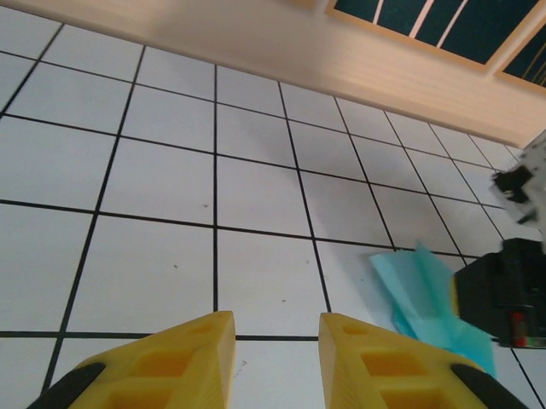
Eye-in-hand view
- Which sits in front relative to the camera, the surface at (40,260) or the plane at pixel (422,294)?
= surface at (40,260)
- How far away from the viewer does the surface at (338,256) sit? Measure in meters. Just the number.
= 0.336
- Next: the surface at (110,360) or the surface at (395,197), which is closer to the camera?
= surface at (110,360)
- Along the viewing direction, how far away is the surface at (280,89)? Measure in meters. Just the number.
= 0.513
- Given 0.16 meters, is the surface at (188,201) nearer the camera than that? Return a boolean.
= false
